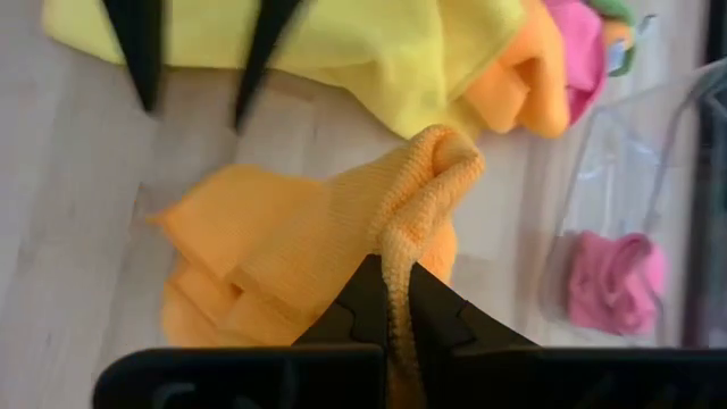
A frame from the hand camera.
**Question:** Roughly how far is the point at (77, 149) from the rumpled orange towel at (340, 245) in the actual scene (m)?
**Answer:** about 0.178 m

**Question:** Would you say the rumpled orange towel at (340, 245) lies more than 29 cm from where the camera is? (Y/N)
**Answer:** N

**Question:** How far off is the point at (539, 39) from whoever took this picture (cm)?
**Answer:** about 23.6 cm

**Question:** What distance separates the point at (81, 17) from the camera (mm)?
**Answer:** about 202 mm

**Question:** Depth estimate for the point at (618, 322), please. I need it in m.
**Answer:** about 0.318 m

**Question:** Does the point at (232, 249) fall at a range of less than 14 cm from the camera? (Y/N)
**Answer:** N

